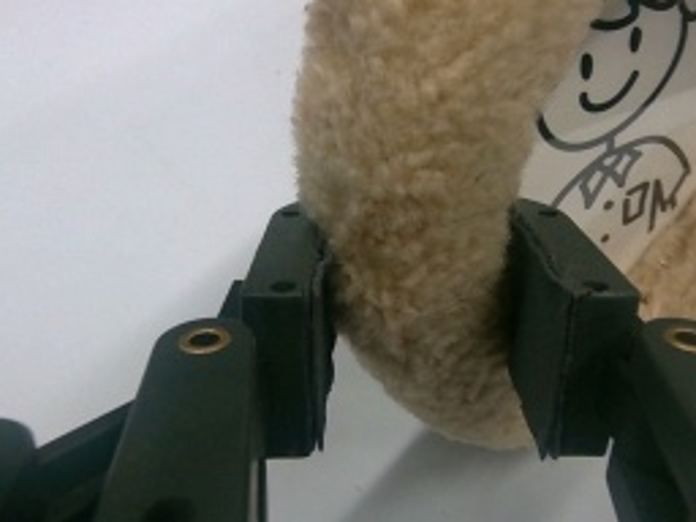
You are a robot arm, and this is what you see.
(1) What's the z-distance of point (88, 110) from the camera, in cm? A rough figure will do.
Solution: 22 centimetres.
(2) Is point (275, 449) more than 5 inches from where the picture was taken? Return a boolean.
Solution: False
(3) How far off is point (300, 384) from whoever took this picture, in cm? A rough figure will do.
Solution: 8 centimetres.
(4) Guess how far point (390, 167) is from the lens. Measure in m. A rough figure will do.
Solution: 0.09 metres.
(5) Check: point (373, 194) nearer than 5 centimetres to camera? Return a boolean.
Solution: False
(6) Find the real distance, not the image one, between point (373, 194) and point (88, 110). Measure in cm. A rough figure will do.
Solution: 17 centimetres.
